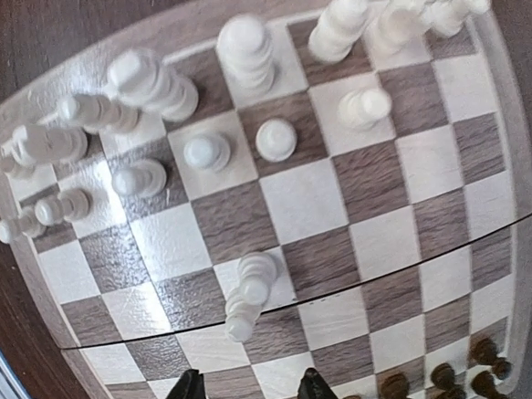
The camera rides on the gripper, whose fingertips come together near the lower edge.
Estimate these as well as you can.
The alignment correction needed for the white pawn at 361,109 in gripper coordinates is 3.8 centimeters to the right and 8.2 centimeters up.
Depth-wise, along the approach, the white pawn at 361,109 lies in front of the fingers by 4.0 centimeters.
